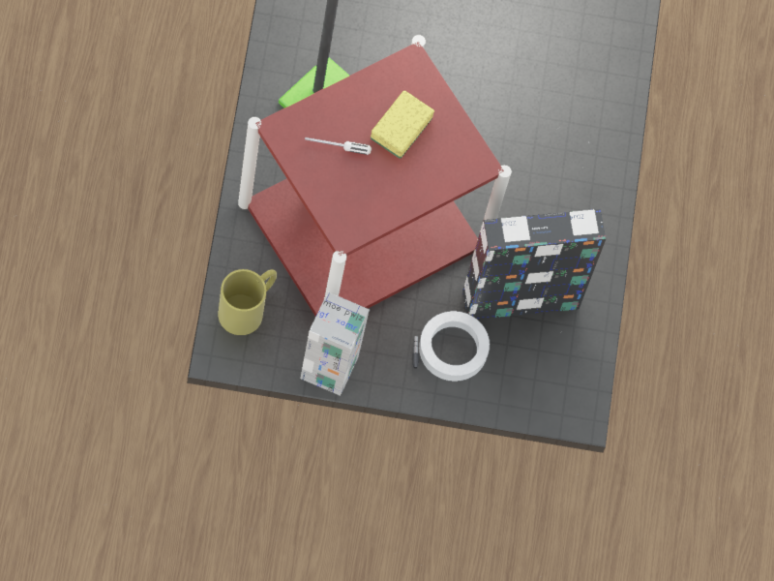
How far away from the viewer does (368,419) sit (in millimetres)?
6047

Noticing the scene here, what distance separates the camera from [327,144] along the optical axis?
16.239 feet

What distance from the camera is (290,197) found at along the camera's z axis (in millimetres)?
5222

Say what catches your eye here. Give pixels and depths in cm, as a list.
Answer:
- screwdriver (348, 146): 493.7 cm
- box (334, 343): 493.6 cm

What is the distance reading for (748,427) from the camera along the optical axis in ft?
20.053

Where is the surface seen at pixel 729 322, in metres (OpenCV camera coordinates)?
(0.654, 0.062, 6.192)

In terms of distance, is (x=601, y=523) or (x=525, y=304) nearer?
(x=525, y=304)

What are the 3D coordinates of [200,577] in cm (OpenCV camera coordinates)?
(-33.8, 52.1, 589.8)

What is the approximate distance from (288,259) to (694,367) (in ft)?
4.050

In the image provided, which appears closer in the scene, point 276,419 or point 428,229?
point 428,229

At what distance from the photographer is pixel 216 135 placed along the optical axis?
624.4 cm

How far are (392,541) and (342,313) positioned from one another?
1.098 metres

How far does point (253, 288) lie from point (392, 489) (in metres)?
0.980

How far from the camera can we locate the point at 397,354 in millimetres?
5148

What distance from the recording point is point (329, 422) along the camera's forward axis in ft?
19.808

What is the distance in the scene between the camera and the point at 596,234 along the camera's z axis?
4.953 meters

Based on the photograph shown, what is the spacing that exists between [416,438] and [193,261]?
1.781 ft
